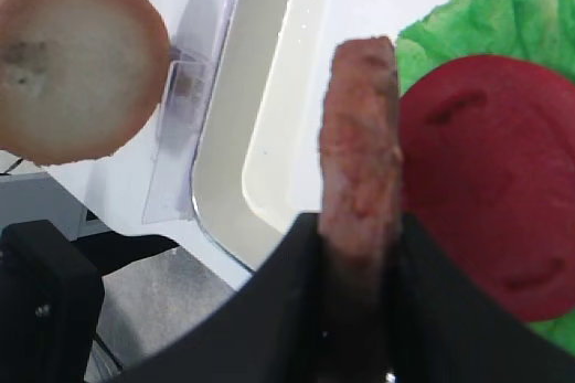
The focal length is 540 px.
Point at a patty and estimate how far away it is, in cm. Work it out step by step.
Position in the image: (361, 156)
Endpoints: (319, 227), (401, 228)
Apparent size = √((401 − 319)² + (228 − 227)²) = 82 px
Actual size ≈ 1.6 cm
Distance = focal length × actual size / apparent size = 540 × 1.6 / 82 = 10.5 cm
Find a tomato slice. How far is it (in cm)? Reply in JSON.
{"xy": [510, 185], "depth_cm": 16.4}
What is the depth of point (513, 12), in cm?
16.9
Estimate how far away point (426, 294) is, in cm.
8.3
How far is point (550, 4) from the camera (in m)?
0.16
